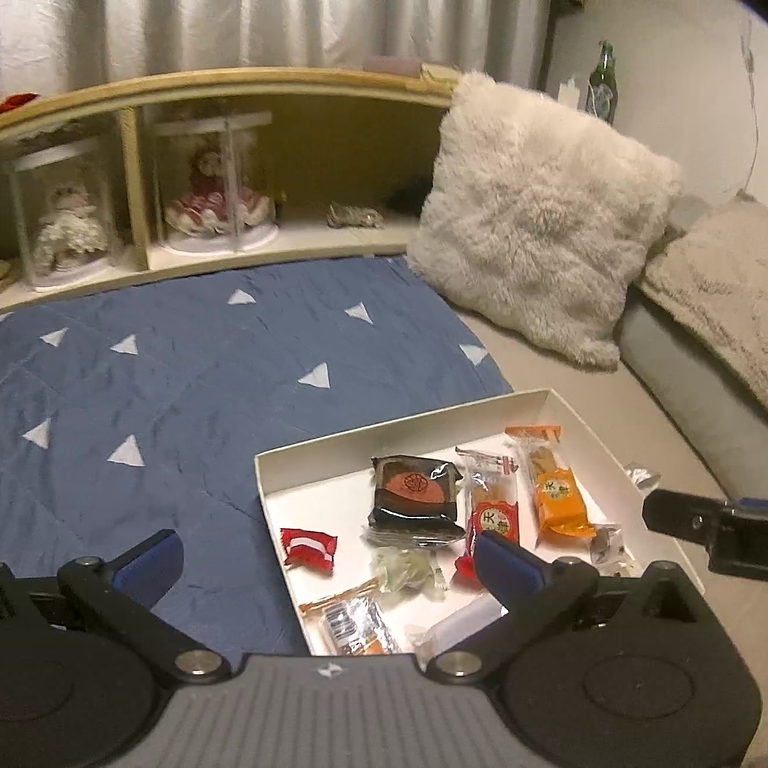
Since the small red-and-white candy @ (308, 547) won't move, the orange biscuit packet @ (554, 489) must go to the left in the image to meet it.
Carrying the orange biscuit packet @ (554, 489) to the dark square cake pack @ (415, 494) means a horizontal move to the left in the frame.
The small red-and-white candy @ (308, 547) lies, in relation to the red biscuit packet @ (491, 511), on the left side of it in the image.
